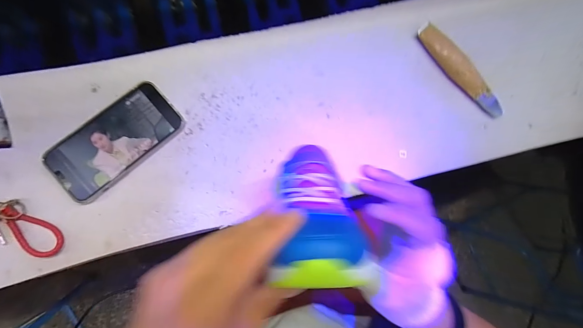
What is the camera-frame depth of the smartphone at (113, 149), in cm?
33.3
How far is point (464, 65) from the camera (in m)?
0.365
